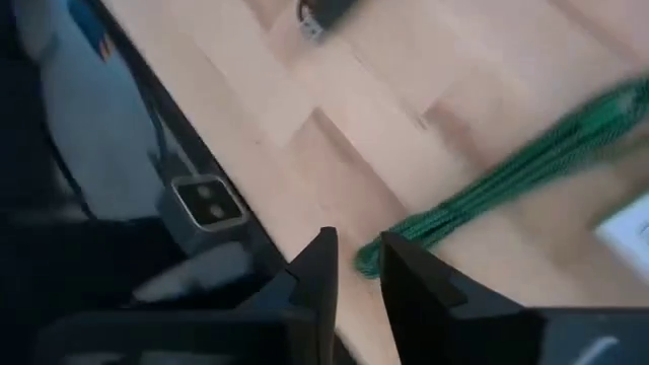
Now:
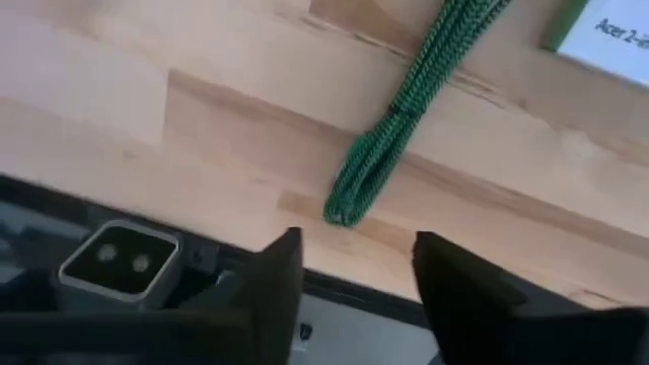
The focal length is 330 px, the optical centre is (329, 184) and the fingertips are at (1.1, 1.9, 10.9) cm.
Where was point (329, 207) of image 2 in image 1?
[361, 254]
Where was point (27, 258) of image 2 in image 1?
[162, 165]
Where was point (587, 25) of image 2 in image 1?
[632, 221]
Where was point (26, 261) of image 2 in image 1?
[160, 165]
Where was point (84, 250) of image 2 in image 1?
[195, 184]
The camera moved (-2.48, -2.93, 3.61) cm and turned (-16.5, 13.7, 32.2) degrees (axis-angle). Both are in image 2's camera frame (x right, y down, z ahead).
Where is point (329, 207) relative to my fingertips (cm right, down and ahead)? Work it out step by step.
Same point in image 1: (361, 254)
Lens distortion: small
Without the rotation = (361, 254) rotated by (16.5, -13.7, -32.2) degrees = (291, 157)
Parallax in y = 157 − 207 = -50 px
Pixels from centre = 157 − 184 = -27 px
Depth = (focal length × move down − pixels from centre × move ahead) ÷ parallax = (330 × (-2.93) − (-27) × 3.61) ÷ (-50) = (-966.9 − (-97.47)) ÷ (-50) = -869.43 ÷ (-50) = 17.4 cm
Right of the camera = (x − centre x) × depth ÷ focal length = (329 − 329) × 17.4 ÷ 330 = 0.0 cm
Down from the camera = (y − centre y) × depth ÷ focal length = (207 − 184) × 17.4 ÷ 330 = 1.2 cm
From the fingertips = (right, down, depth) − fingertips = (0.0, 1.2, 17.4) − (1.1, 1.9, 10.9) = (-1.1, -0.7, 6.5) cm
Would closing now pinch that exact spot? no
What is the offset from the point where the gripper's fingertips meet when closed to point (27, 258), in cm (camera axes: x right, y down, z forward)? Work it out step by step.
Same point in image 1: (162, 165)
Lens distortion: small
Without the rotation = (162, 165) rotated by (16.5, -13.7, -32.2) degrees = (38, 196)
Parallax in y = 196 − 258 = -62 px
Pixels from centre = 196 − 184 = 12 px
Depth = (focal length × move down − pixels from centre × move ahead) ÷ parallax = (330 × (-2.93) − 12 × 3.61) ÷ (-62) = (-966.9 − 43.32) ÷ (-62) = -1010.22 ÷ (-62) = 16.3 cm
Right of the camera ≈ -15.1 cm
Down from the camera ≈ 3.7 cm
From the fingertips = (right, down, depth) − fingertips = (-15.1, 3.7, 16.3) − (1.1, 1.9, 10.9) = (-16.2, 1.8, 5.4) cm
Would closing now pinch that exact spot? no
